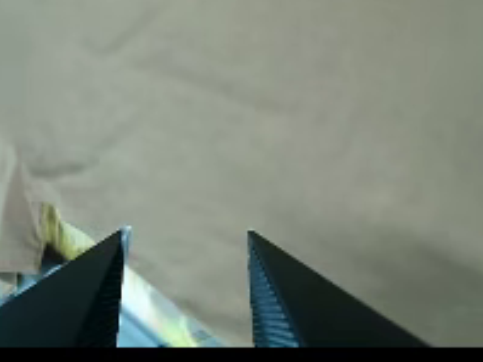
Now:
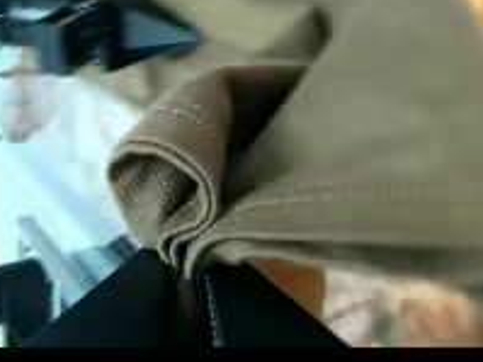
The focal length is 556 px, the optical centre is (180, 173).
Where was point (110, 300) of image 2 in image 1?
on the gripper
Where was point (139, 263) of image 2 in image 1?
on the gripper
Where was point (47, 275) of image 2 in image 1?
out of view
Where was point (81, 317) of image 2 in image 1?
on the gripper
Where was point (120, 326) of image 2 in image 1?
on the gripper
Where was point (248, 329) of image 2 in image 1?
on the gripper
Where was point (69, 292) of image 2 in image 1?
out of view
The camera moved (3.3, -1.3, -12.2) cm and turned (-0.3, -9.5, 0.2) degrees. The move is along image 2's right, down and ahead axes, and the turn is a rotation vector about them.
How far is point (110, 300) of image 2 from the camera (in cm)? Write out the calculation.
Match in image 1: it moves with the camera, so can't triangulate
Depth by eye ≈ 14.1 cm
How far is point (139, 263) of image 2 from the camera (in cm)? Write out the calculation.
Match in image 1: it moves with the camera, so can't triangulate
Depth by eye ≈ 16.5 cm
